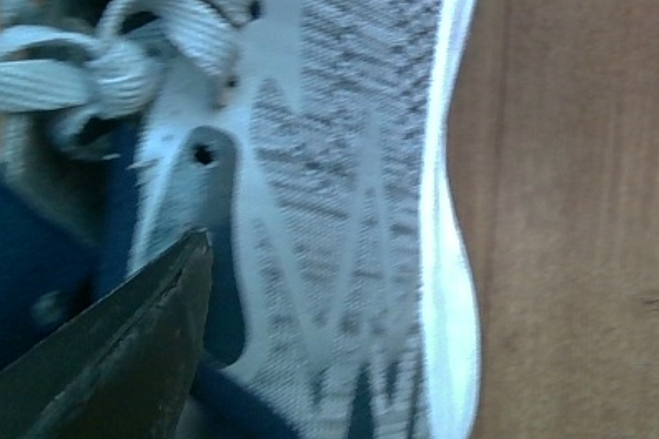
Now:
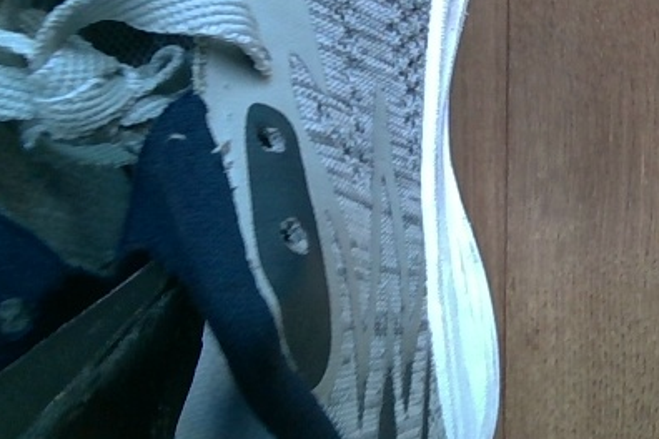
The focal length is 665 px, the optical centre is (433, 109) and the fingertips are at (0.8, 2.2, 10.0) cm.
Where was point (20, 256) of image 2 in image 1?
[58, 255]
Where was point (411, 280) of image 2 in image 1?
[398, 285]
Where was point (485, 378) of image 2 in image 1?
[466, 378]
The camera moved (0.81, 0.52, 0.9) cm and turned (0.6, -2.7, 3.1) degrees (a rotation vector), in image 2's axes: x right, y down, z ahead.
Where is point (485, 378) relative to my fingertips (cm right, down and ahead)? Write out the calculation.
In image 1: (466, 378)
Lens distortion: small
With the camera's turn undone = (466, 378) rotated by (-0.6, 2.7, -3.1) degrees = (513, 384)
Shift in x = 513 - 485 = 28 px
Pixels from centre = 513 - 433 = 80 px
Depth = (focal length * move right - pixels from centre * move ahead) / shift = (665 * 0.81 - 80 * 0.9) / 28 = (538.65 - 72) / 28 = 466.65 / 28 = 16.7 cm
Right of the camera = (x - centre x) * depth / focal length = (485 - 433) * 16.7 / 665 = 1.3 cm
Down from the camera = (y - centre y) * depth / focal length = (378 - 109) * 16.7 / 665 = 6.8 cm
Offset = (right, down, depth) - fingertips = (1.3, 6.8, 16.7) - (0.8, 2.2, 10.0) = (0.5, 4.6, 6.7) cm
If I closed now, would that point be between the fingertips? no
